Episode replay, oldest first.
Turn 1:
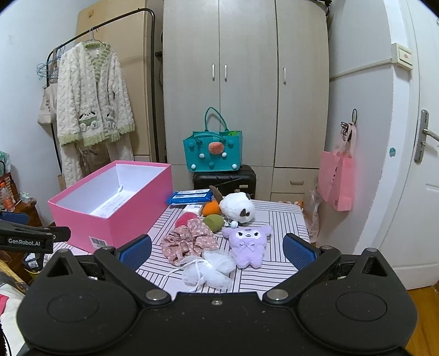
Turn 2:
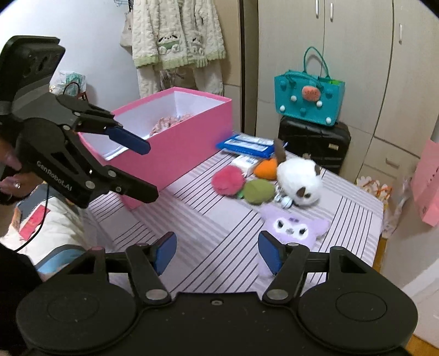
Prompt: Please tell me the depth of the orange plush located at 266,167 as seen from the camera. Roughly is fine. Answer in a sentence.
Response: Seen from the camera, the orange plush located at 266,167 lies at a depth of 35 cm.

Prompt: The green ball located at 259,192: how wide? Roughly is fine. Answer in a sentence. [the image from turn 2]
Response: The breadth of the green ball located at 259,192 is about 5 cm.

